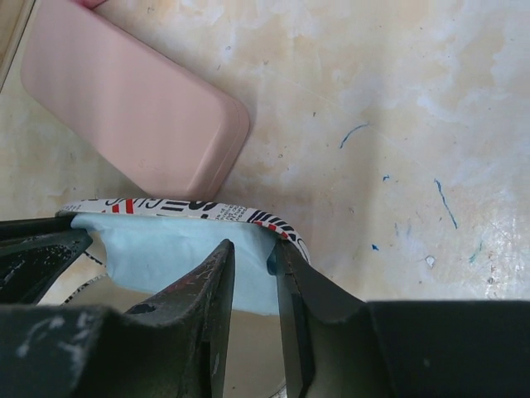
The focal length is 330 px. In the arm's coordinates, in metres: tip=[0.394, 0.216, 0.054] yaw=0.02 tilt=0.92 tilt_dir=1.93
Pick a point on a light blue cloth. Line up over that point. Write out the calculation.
Light blue cloth: pixel (151, 250)
Going straight down, the gripper lands at: (265, 242)
Error right in the picture ≈ -0.082 m
Error up in the picture ≈ -0.011 m
Picture right, in the arm's axes = (cos(yaw), sin(yaw)) = (cos(0.02), sin(0.02)) = (1.000, 0.020)
Picture up, in the arm's axes = (-sin(yaw), cos(yaw)) = (-0.020, 1.000)
Move = error right · picture right + error up · picture up = -0.082 · (1.000, 0.020) + (-0.011) · (-0.020, 1.000) = (-0.082, -0.013) m
Goal = tip + move = (0.394, 0.216) + (-0.082, -0.013) = (0.312, 0.203) m
Distance to move = √((-0.082)² + (-0.013)²) = 0.083 m
Lined up before moving (within 0.02 m)? 0.083 ≥ 0.02, so no
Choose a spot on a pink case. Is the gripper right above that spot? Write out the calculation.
Pink case: pixel (171, 132)
Going straight down, the gripper lands at: (265, 242)
Error right in the picture ≈ -0.052 m
Error up in the picture ≈ 0.057 m
Picture right, in the arm's axes = (cos(yaw), sin(yaw)) = (cos(0.02), sin(0.02)) = (1.000, 0.020)
Picture up, in the arm's axes = (-sin(yaw), cos(yaw)) = (-0.020, 1.000)
Move = error right · picture right + error up · picture up = -0.052 · (1.000, 0.020) + 0.057 · (-0.020, 1.000) = (-0.053, 0.056) m
Goal = tip + move = (0.394, 0.216) + (-0.053, 0.056) = (0.341, 0.272) m
Distance to move = √((-0.053)² + 0.056²) = 0.077 m
Lined up (within 0.02 m)? 0.077 ≥ 0.02, so no
